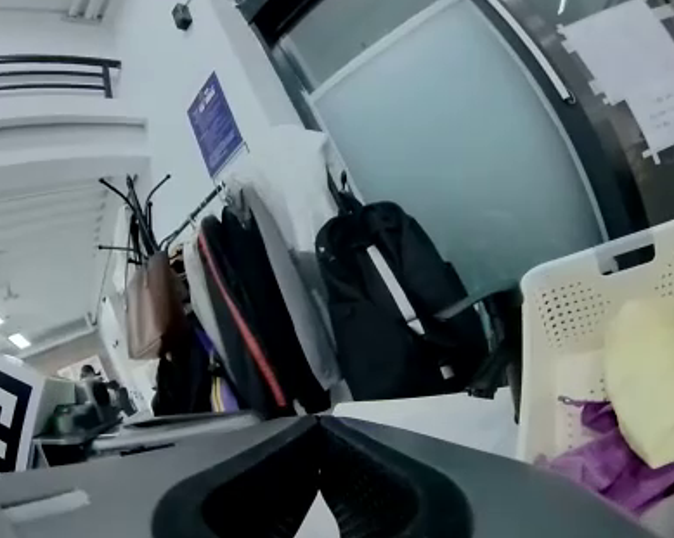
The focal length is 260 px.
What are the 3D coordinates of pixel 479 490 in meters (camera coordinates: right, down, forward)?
(0.035, 0.053, 0.047)

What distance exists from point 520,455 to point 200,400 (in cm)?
84.2

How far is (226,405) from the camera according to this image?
70.9 centimetres

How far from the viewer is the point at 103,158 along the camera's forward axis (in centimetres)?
129.5

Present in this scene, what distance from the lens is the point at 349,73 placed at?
111.3 centimetres

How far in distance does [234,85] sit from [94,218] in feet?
7.55

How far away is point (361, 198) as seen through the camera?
1226 mm

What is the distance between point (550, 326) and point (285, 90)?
4.588ft

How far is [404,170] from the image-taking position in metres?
1.09

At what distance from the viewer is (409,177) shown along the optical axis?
1.09m

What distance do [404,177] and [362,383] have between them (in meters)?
0.89

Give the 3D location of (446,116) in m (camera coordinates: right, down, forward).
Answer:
(0.445, -0.619, 0.957)

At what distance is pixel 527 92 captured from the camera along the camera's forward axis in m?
0.78

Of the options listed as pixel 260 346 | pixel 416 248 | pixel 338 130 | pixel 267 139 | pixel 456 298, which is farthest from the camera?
pixel 338 130

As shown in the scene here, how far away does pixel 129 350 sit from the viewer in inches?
28.76

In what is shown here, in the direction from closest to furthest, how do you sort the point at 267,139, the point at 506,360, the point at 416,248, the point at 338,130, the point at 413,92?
the point at 506,360, the point at 416,248, the point at 267,139, the point at 413,92, the point at 338,130

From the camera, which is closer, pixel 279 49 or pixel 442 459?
pixel 442 459

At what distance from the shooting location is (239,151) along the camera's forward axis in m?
1.05

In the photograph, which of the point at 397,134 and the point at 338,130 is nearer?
the point at 397,134

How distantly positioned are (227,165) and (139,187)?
1212mm

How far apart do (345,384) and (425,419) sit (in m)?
0.41

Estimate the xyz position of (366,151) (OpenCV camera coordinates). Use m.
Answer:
(0.138, -0.542, 1.160)

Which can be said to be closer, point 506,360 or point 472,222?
point 506,360
